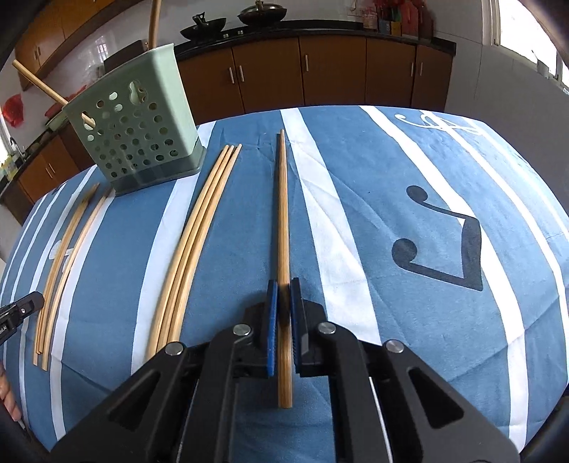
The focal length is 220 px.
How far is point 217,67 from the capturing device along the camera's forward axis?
0.927m

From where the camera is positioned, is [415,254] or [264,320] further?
[415,254]

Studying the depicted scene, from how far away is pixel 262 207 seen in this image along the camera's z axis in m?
0.171

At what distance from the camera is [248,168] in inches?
8.14

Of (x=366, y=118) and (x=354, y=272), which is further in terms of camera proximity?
(x=366, y=118)

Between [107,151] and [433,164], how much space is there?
14.04 inches

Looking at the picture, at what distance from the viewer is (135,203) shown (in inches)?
7.84

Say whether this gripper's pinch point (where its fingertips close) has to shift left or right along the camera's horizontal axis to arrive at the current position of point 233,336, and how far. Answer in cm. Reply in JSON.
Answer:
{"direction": "left", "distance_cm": 2.0}

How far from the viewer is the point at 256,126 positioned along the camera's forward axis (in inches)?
10.54

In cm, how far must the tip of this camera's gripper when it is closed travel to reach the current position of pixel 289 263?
1.8

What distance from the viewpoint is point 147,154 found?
0.184 meters

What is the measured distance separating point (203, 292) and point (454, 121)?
1.527ft

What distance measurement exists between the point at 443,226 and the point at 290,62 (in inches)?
49.09

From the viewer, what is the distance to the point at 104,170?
185 mm

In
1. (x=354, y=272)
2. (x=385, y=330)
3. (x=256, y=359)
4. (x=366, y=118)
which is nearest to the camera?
(x=256, y=359)

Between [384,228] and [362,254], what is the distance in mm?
29

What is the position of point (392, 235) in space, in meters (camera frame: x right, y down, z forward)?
(0.077, 0.003, 0.142)

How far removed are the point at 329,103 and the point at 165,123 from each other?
1.302 metres

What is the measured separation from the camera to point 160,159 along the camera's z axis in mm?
194

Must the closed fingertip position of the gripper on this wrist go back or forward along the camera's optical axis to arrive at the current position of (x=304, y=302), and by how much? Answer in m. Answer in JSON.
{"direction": "back", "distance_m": 0.031}

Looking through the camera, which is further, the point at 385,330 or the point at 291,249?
the point at 291,249

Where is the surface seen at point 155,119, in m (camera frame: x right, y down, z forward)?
(-0.118, -0.103, 0.158)

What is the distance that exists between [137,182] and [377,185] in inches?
9.99

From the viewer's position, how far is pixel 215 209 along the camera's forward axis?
6.92 inches

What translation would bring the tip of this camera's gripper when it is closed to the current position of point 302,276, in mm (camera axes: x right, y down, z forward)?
(10, -9, 2)

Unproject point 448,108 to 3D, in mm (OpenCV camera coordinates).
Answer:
(1249, -936, 1114)

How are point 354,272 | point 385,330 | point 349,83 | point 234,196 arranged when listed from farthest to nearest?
point 349,83 > point 234,196 > point 354,272 > point 385,330
